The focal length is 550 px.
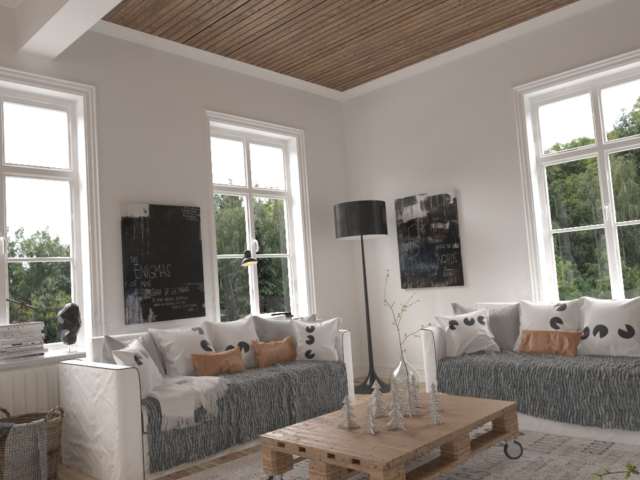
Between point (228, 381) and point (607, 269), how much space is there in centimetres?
311

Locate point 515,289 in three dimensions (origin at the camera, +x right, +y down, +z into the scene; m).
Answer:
(1.69, 0.42, 4.77)

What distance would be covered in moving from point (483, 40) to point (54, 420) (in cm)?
445

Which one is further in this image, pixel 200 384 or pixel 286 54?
pixel 286 54

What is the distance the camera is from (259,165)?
5.48 meters

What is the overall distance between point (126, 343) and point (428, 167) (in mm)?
3249

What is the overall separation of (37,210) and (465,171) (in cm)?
358

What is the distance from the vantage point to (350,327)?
5891 millimetres

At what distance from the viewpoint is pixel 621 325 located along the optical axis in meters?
3.50

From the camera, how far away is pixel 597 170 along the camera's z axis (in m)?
4.52

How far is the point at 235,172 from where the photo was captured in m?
5.25

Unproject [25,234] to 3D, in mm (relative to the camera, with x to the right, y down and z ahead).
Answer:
(-2050, -37, 3865)

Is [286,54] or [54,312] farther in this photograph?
[286,54]

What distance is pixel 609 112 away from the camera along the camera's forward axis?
14.6ft

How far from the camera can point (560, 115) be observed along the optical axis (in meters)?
4.73

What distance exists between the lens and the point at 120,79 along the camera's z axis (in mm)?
4275

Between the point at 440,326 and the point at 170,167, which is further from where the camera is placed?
the point at 170,167

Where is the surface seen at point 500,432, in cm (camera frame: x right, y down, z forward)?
(96, 102, 294)

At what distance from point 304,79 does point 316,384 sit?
3.12 metres

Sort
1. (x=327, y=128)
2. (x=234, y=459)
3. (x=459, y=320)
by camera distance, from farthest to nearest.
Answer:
(x=327, y=128) → (x=459, y=320) → (x=234, y=459)

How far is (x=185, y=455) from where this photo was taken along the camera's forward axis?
321 centimetres

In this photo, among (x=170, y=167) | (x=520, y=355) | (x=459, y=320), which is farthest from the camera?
(x=170, y=167)

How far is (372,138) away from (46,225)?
3304 millimetres
